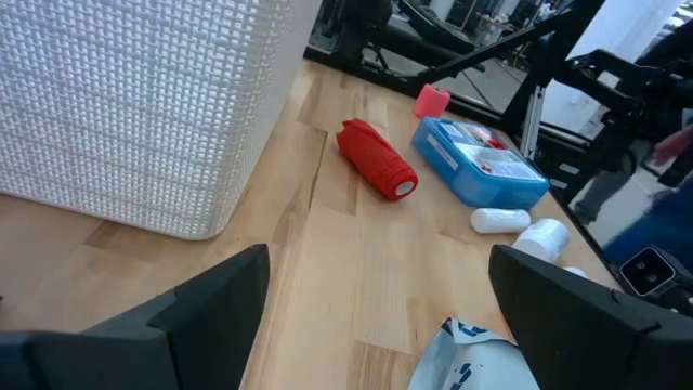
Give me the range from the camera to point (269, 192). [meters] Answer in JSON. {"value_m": 0.298}
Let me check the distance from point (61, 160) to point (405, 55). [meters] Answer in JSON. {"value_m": 0.672}
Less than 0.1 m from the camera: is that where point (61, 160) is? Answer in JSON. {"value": false}
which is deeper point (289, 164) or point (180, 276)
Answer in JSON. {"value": "point (289, 164)"}
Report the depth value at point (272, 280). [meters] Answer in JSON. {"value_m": 0.232}
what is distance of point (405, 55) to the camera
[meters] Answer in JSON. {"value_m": 0.737}
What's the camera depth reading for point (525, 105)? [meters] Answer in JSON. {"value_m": 0.705}
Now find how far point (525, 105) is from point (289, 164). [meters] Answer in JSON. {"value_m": 0.574}
